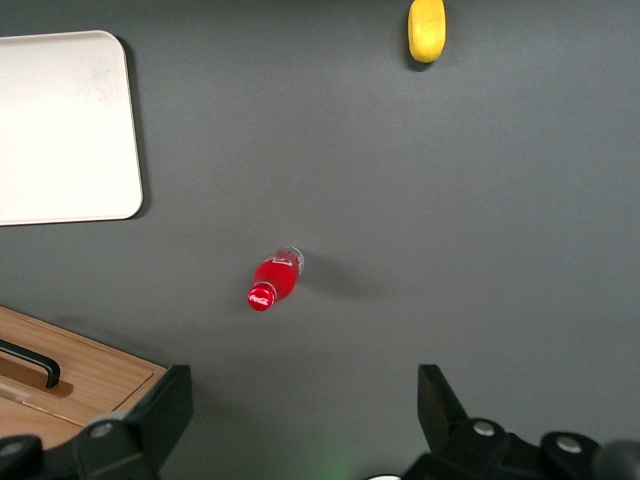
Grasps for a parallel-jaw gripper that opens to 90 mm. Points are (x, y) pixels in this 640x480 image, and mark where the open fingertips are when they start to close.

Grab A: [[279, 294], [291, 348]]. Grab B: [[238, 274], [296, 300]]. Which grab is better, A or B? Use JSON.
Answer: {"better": "B", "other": "finger_hits_object"}

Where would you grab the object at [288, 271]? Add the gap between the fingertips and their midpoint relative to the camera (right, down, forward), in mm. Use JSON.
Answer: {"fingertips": [[254, 264], [282, 313]], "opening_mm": 65, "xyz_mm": [-64, 56, 441]}

